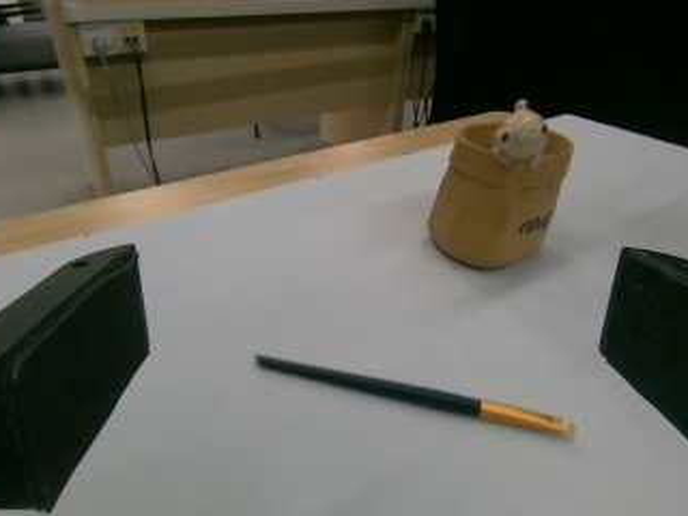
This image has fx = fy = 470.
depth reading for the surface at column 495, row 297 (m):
0.29
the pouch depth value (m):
0.29
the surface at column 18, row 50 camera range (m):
2.88
